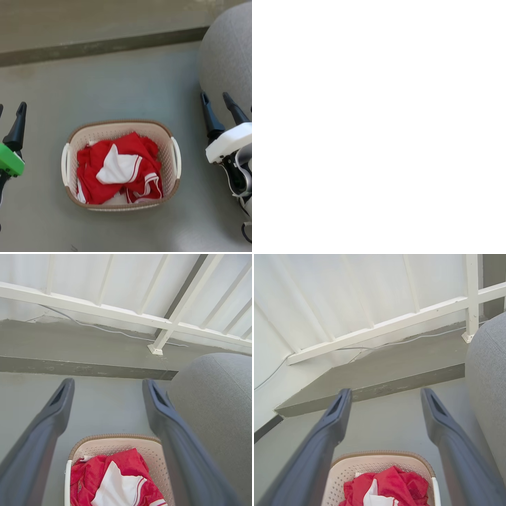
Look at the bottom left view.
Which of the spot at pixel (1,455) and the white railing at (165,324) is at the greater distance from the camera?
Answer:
Looks like the white railing at (165,324).
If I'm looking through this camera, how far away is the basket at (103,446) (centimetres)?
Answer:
44 centimetres, roughly.
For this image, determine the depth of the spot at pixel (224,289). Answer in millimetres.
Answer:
About 881 millimetres from the camera.
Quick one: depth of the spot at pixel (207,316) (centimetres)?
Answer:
Depth: 91 centimetres.
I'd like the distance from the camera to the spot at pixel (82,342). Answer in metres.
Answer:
About 0.75 metres.
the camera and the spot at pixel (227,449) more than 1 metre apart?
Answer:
no
